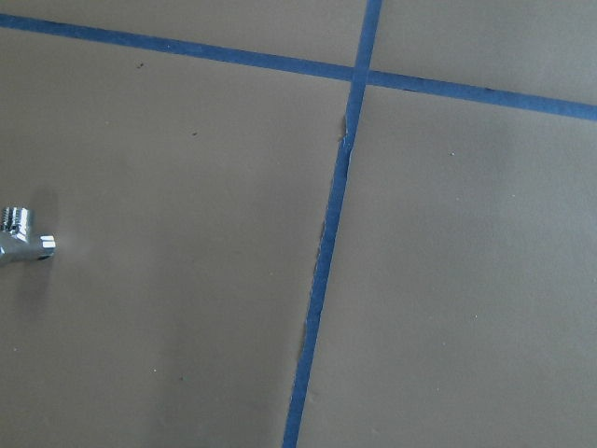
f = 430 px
What's the distance to point x=429, y=256 from the camera position, in centimetres? Leave out the unit. 31.0
Find the depth of point x=118, y=67. Report lengths in centimetres. Leave out the unit. 32.6
Estimate depth: point x=316, y=100. Report lengths in centimetres. Leave out the unit. 31.6
Distance of point x=125, y=181 relative to point x=257, y=121, in centimetres? Leave out the unit. 11.0
